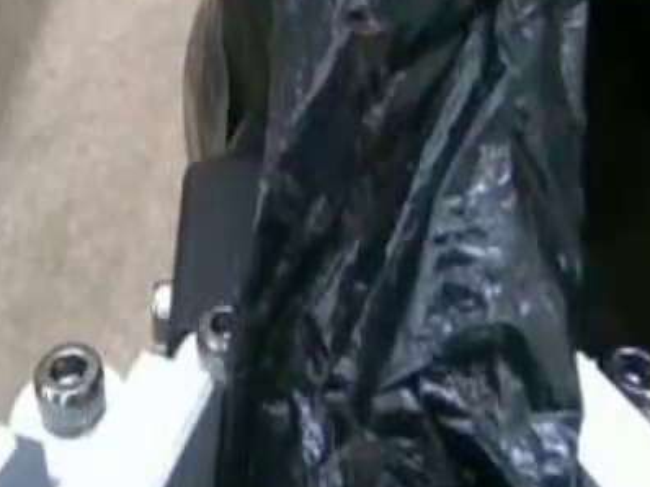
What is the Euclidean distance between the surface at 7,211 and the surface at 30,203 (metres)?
0.015

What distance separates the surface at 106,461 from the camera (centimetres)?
8.5

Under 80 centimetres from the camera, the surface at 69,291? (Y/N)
Y

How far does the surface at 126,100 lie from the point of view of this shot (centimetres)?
50.5

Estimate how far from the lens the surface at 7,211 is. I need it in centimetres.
48.6

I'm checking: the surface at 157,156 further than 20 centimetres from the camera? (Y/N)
Y

